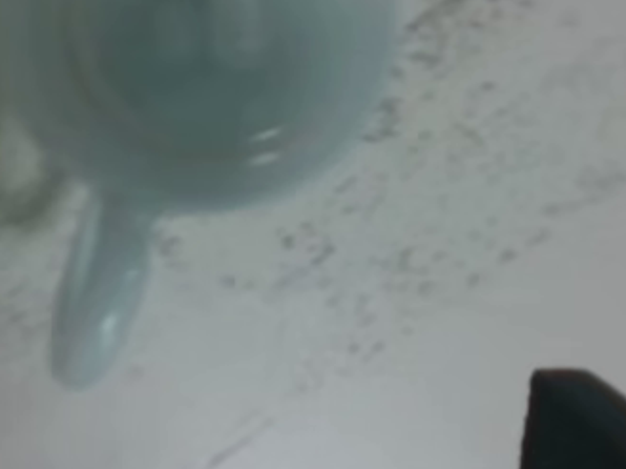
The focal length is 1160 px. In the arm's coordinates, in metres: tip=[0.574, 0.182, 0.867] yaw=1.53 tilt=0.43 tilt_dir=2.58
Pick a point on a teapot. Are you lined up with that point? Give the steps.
Teapot: pixel (197, 14)
Spot straight below the gripper: (67, 245)
Offset right in the image ≈ 0.012 m
Offset up in the image ≈ 0.046 m
Image right, in the arm's axes = (cos(yaw), sin(yaw)) = (cos(1.53), sin(1.53)) = (0.041, 0.999)
Image up, in the arm's axes = (-sin(yaw), cos(yaw)) = (-0.999, 0.041)
Move = offset right * image right + offset up * image up = 0.012 * (0.041, 0.999) + 0.046 * (-0.999, 0.041) = (-0.045, 0.014) m
Goal = tip + move = (0.574, 0.182) + (-0.045, 0.014) = (0.529, 0.196) m
Length of the move = sqrt((-0.045)^2 + 0.014^2) = 0.047 m
Lined up (within 0.02 m)? 0.047 >= 0.02, so no
